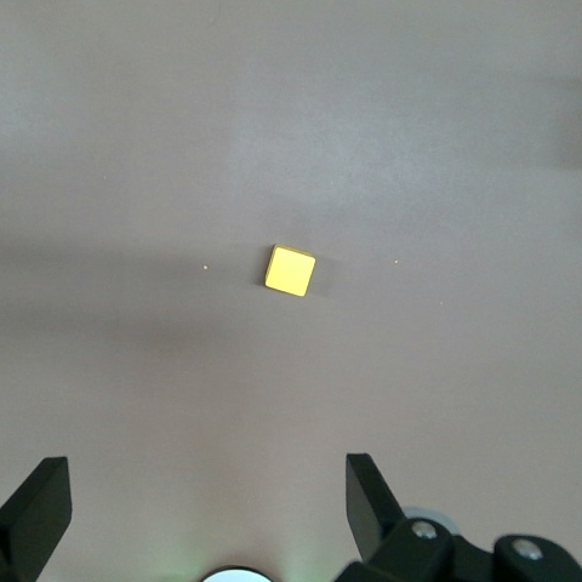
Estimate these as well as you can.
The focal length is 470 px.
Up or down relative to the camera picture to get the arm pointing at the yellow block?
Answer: up
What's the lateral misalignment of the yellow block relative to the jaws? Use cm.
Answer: right: 7.5 centimeters
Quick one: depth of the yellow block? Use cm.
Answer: 57.1 centimeters
